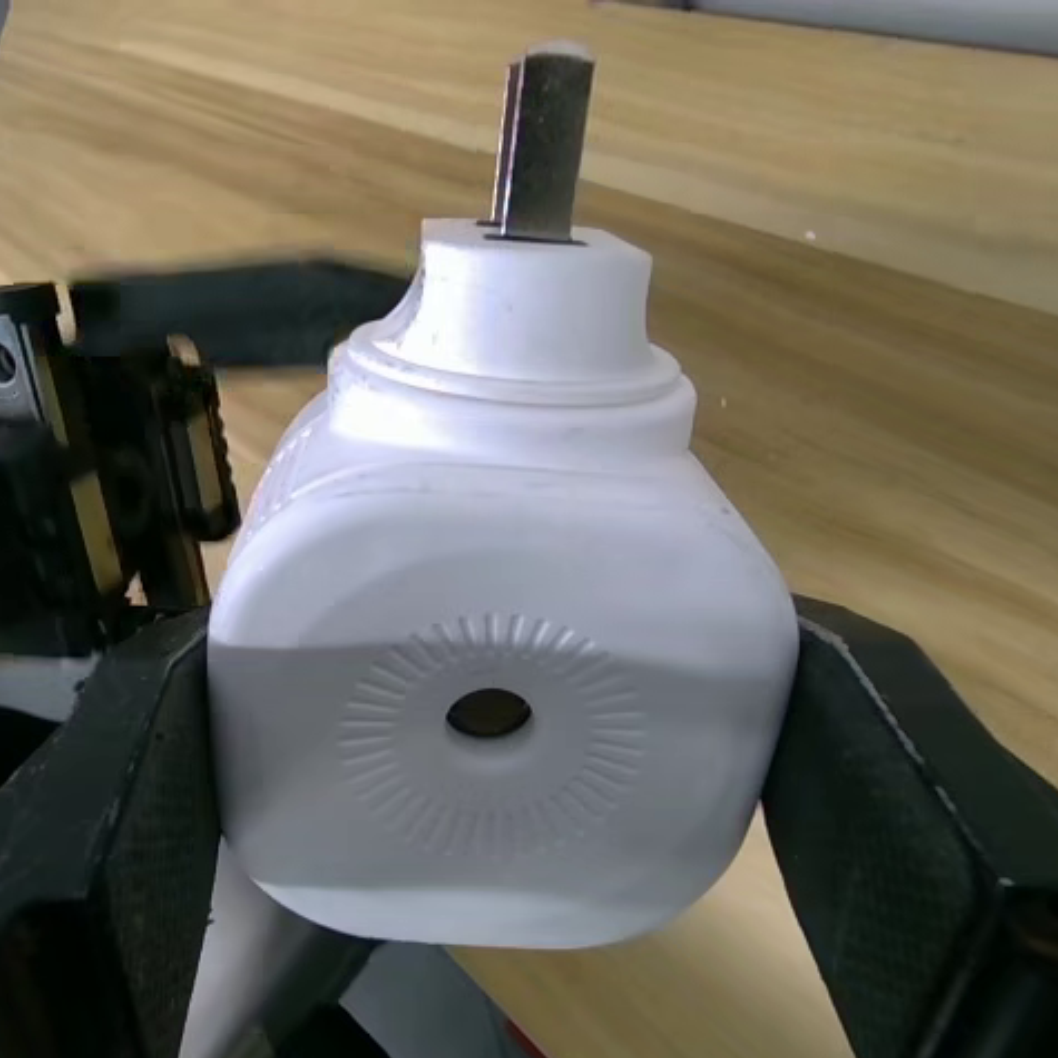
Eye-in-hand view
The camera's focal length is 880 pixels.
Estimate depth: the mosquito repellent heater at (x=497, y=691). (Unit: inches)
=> About 3.3 in
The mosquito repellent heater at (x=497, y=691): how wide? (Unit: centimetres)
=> About 5.2 cm
